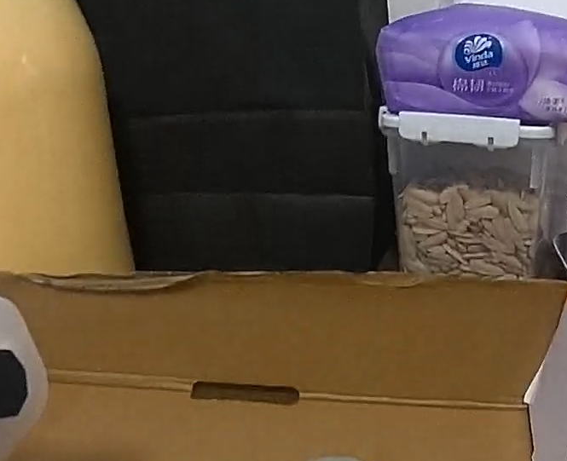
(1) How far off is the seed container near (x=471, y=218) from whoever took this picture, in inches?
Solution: about 15.9 inches
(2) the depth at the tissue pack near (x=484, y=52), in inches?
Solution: about 14.3 inches
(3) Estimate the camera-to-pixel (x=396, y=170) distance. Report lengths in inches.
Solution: about 16.6 inches
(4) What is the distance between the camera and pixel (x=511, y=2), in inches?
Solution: about 15.6 inches
